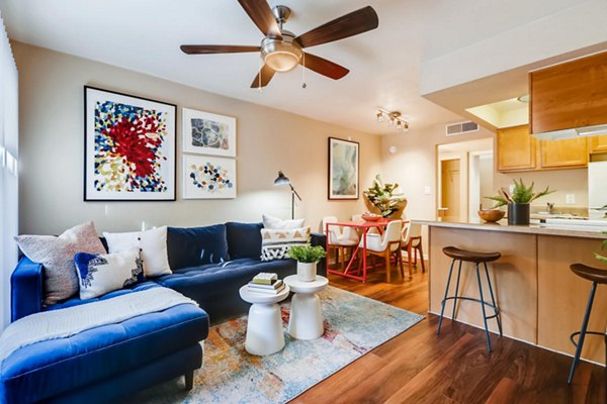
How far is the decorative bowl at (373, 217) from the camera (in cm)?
451.2
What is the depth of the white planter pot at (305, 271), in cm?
238.3
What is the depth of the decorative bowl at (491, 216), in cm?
262.9
